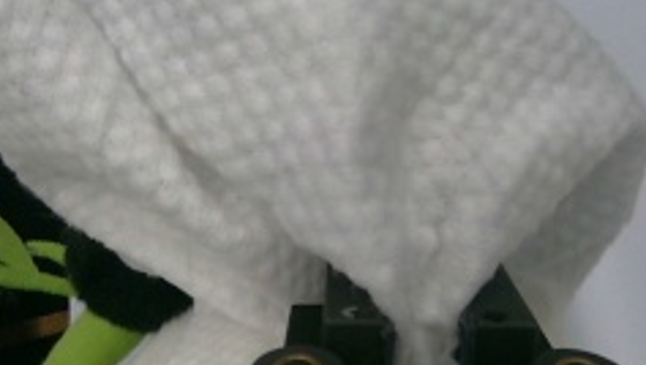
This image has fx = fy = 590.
Which has the larger depth value, point (562, 249) or point (293, 50)? Reply in plain English.

As for point (562, 249) and point (293, 50), the farther away is point (562, 249).

Give me the depth of the wipe near (312, 107). Reply in plain English.

The wipe near (312, 107) is at a depth of 79 millimeters.

Distance of point (118, 77) from camera < 59 millimeters? (yes/no)

No.

How far does point (451, 192) lie from the point of view of this shot? Reply in plain English.

From the lens, point (451, 192) is about 86 millimeters away.

How far apart are point (451, 192) and the wipe near (312, 107) in real space, point to point? Reply in plain English.

A string stretched from point (451, 192) to the wipe near (312, 107) would measure 24 millimeters.

Say the depth of point (483, 322). Reply in plain English.

Point (483, 322) is at a depth of 72 millimeters.

